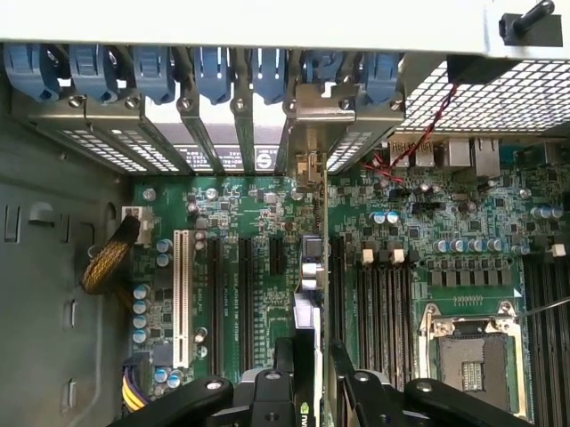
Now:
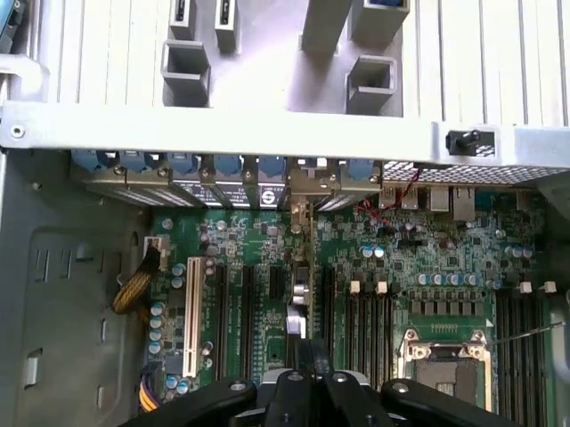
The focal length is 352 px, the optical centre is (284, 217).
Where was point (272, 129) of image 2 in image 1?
[271, 12]
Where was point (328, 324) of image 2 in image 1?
[338, 301]
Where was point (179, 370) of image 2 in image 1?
[169, 361]
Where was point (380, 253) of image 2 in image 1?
[394, 218]
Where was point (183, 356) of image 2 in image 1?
[172, 344]
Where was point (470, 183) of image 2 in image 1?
[495, 131]
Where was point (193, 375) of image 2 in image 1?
[186, 366]
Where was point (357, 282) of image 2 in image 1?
[370, 251]
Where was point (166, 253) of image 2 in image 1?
[149, 226]
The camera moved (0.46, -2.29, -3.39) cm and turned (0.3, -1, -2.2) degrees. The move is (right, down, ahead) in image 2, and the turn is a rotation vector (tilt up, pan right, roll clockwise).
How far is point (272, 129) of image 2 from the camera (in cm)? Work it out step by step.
Match in image 1: (271, 12)
Lens distortion: small
Corrected for the turn = (271, 12) rotated by (-0.3, 1, 2.2) degrees = (285, 14)
Disparity in y = 14 - 129 = -115 px
Pixels from centre = 14 - 217 = -203 px
Depth = (focal length × move down - pixels from centre × move ahead) / disparity = (352 × (-2.29) - (-203) × (-3.39)) / (-115) = (-806.08 - 688.17) / (-115) = -1494.25 / (-115) = 13.0 cm
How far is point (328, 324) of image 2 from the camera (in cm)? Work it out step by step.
Match in image 1: (338, 301)
Lens distortion: small
Corrected for the turn = (338, 301) rotated by (-0.3, 1, 2.2) degrees = (341, 305)
Disparity in y = 305 - 324 = -19 px
Pixels from centre = 305 - 217 = 88 px
Depth = (focal length × move down - pixels from centre × move ahead) / disparity = (352 × (-2.29) - 88 × (-3.39)) / (-19) = (-806.08 - (-298.32)) / (-19) = -507.76 / (-19) = 26.7 cm
